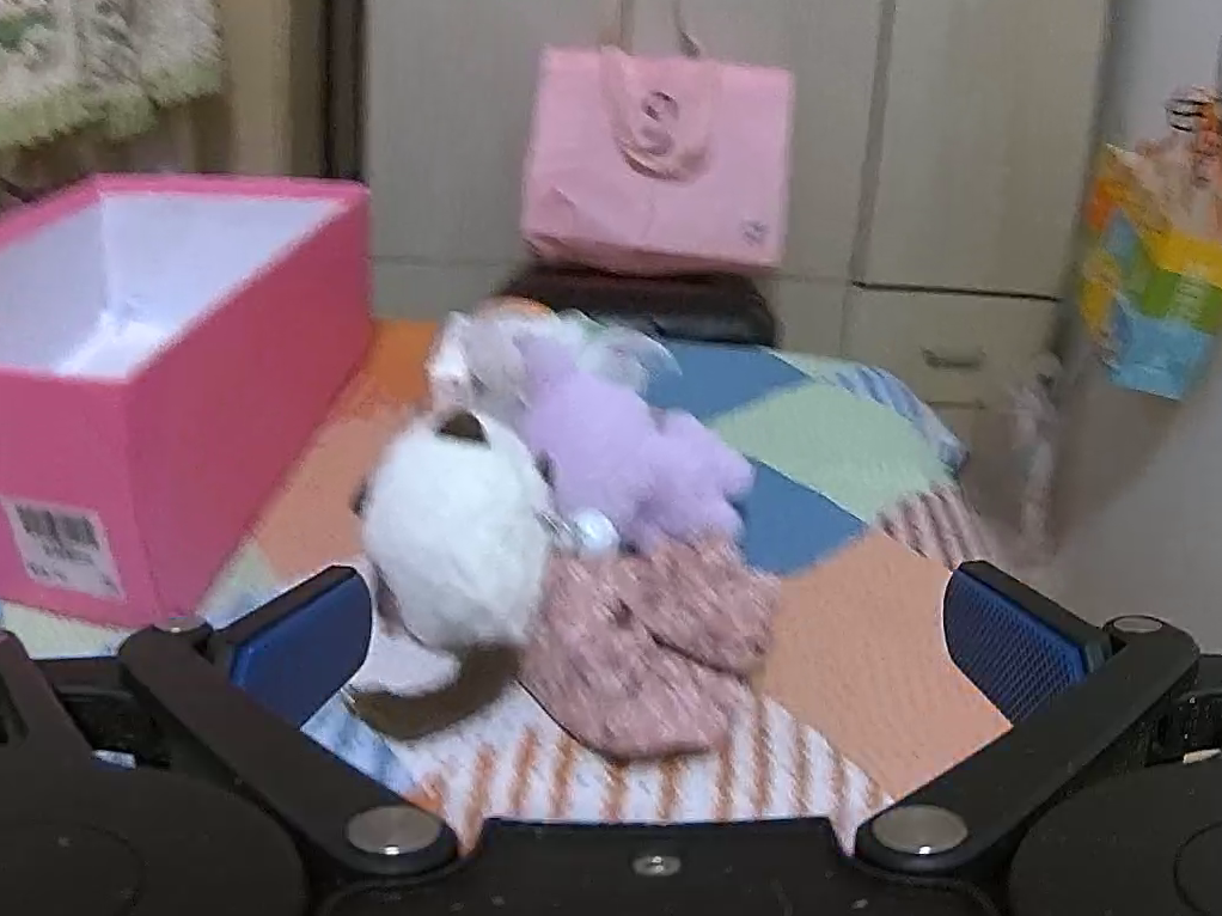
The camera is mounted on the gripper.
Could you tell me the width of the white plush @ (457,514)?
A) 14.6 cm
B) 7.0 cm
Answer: B
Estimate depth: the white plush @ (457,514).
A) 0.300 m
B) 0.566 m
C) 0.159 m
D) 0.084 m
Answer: A
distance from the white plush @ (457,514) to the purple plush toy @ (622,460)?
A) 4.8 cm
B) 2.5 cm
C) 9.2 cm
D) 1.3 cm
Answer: C
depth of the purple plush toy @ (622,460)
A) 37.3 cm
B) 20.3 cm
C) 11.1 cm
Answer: A
